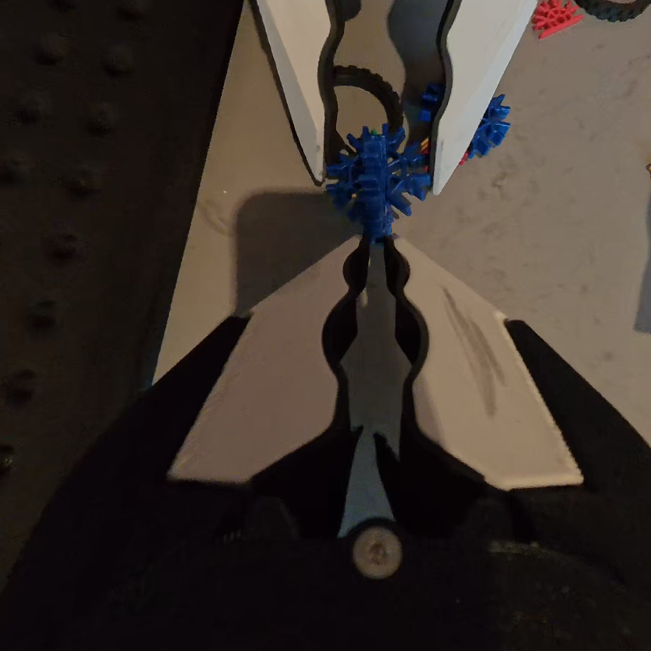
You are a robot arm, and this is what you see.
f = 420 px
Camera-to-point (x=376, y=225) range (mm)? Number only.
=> 141
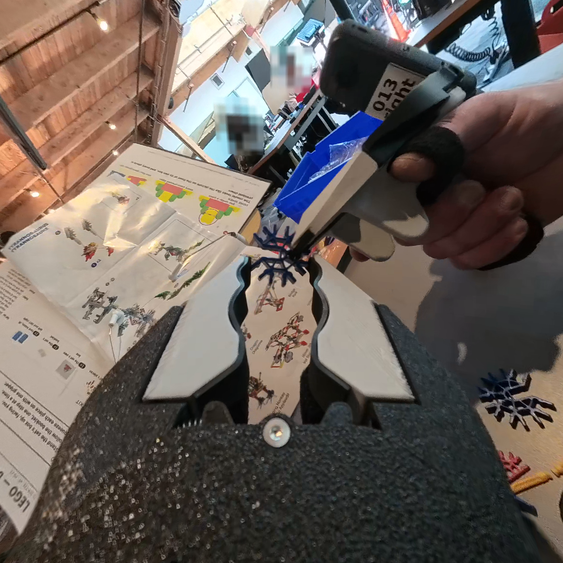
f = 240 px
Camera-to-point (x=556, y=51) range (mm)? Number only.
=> 339
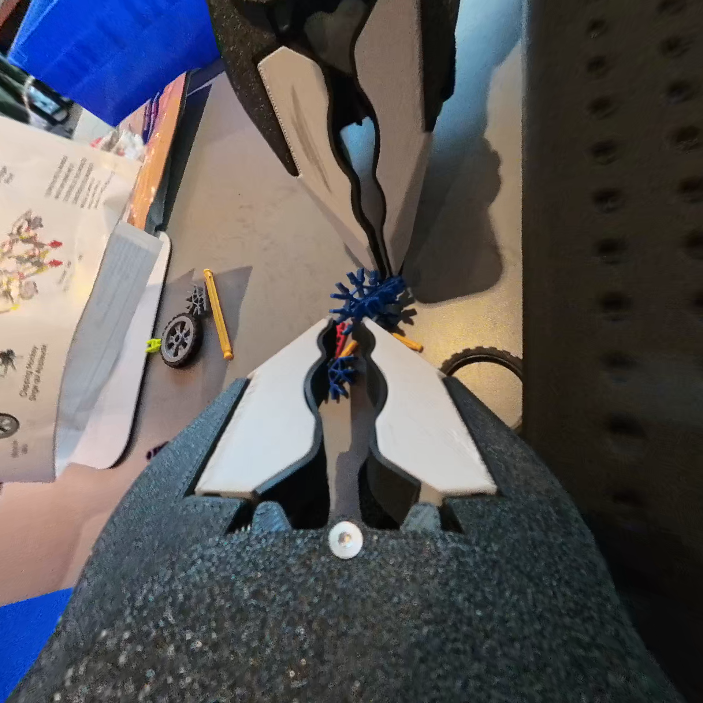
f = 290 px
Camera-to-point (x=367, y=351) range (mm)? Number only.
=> 126
